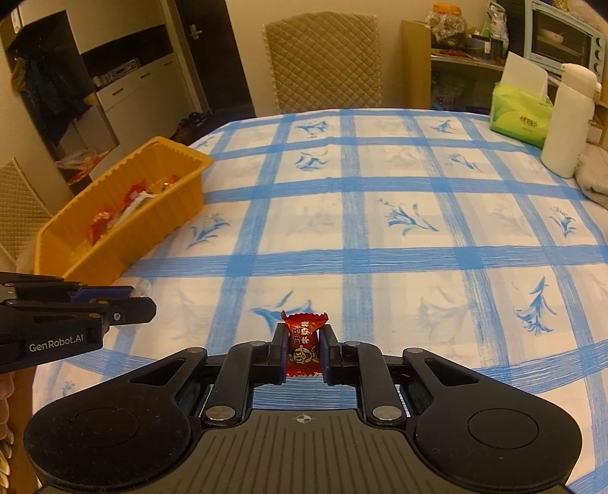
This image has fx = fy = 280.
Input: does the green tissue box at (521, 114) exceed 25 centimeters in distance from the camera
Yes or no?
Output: yes
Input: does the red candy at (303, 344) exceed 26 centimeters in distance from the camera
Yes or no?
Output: no
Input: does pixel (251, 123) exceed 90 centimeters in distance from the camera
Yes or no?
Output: no
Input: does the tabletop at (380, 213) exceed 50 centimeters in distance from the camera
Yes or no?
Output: no
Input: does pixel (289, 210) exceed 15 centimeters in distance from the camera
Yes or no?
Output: yes
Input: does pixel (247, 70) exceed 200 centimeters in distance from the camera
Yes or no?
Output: no
